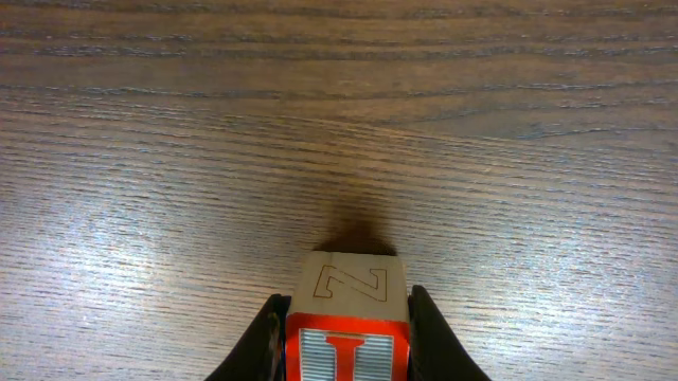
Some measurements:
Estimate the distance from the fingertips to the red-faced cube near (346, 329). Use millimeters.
My estimate: 19 mm.
